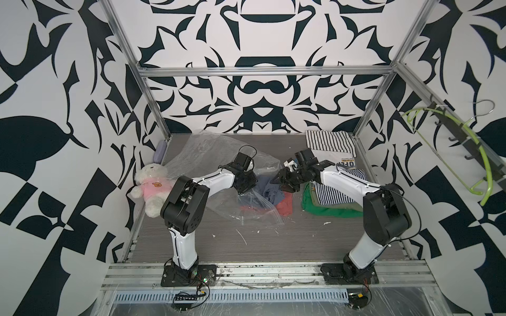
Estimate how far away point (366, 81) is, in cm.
101.4
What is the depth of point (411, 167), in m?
0.86
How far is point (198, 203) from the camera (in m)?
0.50
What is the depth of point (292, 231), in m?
0.86
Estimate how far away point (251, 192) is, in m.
0.90
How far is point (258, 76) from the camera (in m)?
0.98
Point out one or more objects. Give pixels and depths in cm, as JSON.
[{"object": "aluminium frame", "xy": [356, 288], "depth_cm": 73.9}, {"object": "white slotted cable duct", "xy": [212, 295], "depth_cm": 71.4}]
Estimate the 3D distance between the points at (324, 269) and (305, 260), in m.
0.07
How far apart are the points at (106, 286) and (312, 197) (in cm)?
88.3
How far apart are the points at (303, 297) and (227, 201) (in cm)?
46.7
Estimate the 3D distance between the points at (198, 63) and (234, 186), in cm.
60.8
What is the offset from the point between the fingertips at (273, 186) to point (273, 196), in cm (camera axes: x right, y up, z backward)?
-0.3, -4.3, 0.8
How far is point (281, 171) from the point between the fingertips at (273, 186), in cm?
8.9
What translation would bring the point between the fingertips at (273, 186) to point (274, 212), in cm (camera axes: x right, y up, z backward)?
-0.2, -9.8, 5.1
